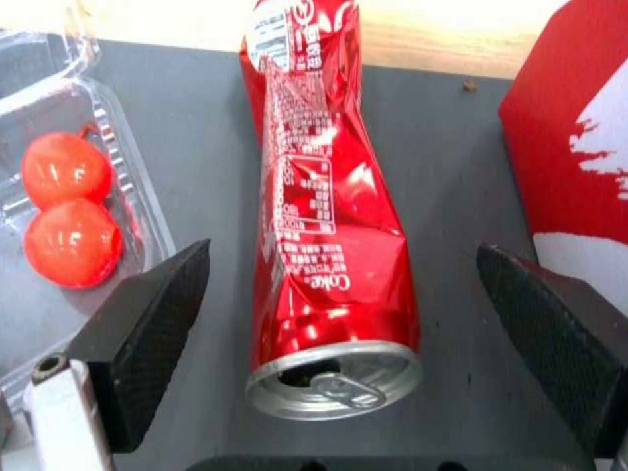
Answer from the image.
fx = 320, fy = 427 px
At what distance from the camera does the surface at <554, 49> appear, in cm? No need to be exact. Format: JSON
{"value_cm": 14}
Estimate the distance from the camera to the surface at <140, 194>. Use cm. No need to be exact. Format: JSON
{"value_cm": 16}
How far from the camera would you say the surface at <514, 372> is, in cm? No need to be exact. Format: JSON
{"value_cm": 14}
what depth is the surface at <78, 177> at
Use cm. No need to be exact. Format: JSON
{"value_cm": 13}
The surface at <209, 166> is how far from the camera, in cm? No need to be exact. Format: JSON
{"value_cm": 17}
